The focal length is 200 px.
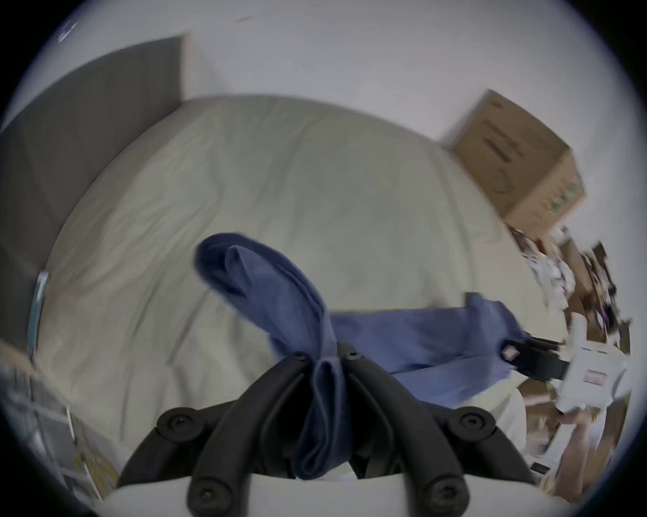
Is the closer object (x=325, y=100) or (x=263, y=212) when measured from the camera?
(x=263, y=212)

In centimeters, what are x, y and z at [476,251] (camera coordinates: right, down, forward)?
(39.7, -2.0, 42.0)

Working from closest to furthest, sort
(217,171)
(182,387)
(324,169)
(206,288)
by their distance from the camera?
(182,387) < (206,288) < (217,171) < (324,169)

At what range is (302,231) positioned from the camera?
31.8 cm

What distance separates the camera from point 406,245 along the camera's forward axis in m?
0.359

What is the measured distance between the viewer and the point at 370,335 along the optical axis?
9.80 inches

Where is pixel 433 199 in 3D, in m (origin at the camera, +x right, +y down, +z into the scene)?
(0.303, -0.165, 0.484)

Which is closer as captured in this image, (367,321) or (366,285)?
(367,321)

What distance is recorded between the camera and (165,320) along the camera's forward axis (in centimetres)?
19.5

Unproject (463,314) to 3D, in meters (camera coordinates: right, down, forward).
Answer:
(0.252, 0.101, 0.293)

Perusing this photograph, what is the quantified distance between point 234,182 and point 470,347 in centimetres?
52.0

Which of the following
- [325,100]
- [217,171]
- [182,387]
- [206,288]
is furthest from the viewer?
[325,100]

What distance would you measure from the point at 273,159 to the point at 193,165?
18.5 cm

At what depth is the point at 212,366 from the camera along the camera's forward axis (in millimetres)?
186

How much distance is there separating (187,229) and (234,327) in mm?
178

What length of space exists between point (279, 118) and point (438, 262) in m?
0.643

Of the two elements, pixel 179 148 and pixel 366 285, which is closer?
pixel 366 285

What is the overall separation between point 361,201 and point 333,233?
4.51 inches

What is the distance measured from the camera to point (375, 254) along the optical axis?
328 mm

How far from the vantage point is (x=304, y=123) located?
1.844 ft

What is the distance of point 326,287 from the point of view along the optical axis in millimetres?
276

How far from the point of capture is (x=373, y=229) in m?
0.360

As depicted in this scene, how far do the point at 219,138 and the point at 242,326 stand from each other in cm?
48.8
